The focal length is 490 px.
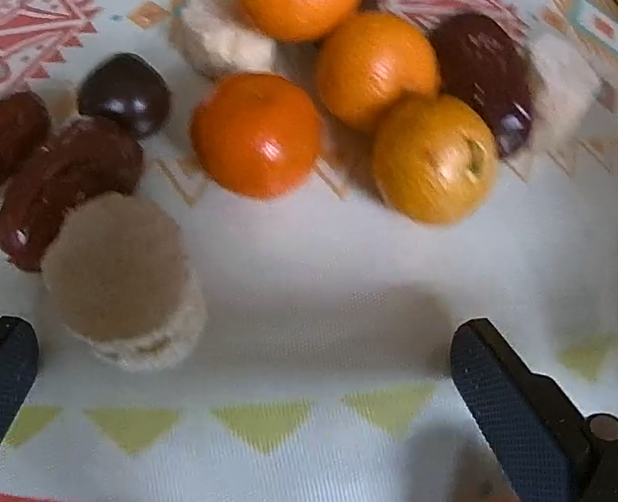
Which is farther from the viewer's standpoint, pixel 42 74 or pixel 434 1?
pixel 434 1

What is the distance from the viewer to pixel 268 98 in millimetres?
115

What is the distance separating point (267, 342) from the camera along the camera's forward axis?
0.389 ft

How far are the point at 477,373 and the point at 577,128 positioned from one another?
11.5 centimetres

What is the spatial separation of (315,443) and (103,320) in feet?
0.186

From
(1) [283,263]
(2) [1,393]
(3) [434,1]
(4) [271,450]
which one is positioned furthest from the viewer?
(3) [434,1]

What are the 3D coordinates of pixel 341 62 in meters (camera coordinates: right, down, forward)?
(0.009, -0.050, 0.124)

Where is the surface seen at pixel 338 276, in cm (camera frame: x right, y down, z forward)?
(0.8, 0.7, 12.8)

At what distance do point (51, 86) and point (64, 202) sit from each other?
6.9 centimetres

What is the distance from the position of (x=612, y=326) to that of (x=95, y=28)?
209mm

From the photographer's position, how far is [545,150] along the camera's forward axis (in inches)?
6.07

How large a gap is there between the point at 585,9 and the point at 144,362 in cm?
25.8

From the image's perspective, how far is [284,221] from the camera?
0.438 ft

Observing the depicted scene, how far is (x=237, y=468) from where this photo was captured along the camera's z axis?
0.344 ft

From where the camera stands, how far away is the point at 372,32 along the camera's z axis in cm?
12.2

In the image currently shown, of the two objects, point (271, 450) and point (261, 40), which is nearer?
point (271, 450)

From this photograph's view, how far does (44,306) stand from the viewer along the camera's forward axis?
0.114 meters

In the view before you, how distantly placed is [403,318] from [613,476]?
0.238ft

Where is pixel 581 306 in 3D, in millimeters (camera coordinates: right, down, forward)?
(83, 19, 132)

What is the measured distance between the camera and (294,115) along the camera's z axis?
0.116 metres

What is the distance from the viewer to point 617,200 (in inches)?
5.96

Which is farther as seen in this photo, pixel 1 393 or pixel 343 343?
pixel 343 343

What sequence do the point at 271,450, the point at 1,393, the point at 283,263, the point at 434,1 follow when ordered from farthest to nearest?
the point at 434,1 → the point at 283,263 → the point at 271,450 → the point at 1,393
